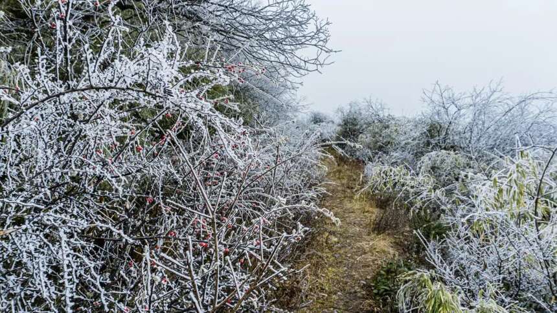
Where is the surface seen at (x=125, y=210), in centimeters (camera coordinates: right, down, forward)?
(-116, 41, 235)

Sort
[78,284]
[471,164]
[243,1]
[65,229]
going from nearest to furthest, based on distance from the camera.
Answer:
[65,229] < [78,284] < [243,1] < [471,164]

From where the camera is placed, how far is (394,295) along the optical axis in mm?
3303

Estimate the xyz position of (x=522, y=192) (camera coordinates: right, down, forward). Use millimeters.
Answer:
(2111, 311, 2699)

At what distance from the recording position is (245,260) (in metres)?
3.17

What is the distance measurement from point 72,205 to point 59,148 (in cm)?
37

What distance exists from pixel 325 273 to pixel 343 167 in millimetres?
6315

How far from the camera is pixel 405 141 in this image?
805 cm

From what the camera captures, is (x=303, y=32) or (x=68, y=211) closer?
(x=68, y=211)

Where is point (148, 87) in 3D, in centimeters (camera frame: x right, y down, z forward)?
(-59, -31, 142)

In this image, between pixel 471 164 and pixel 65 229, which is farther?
pixel 471 164

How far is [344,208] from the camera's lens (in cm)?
644

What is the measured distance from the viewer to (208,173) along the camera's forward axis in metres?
2.96

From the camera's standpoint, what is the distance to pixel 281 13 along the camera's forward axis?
4582mm

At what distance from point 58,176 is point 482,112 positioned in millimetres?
7875

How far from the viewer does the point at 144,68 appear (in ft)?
5.02

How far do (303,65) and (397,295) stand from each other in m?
3.45

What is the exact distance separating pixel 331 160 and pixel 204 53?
6.92 meters

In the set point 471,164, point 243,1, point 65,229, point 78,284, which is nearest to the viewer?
point 65,229

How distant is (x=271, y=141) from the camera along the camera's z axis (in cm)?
555

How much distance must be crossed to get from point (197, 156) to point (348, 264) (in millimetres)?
2668

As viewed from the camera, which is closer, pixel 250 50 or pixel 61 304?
pixel 61 304

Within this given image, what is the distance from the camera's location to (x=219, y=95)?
555 cm
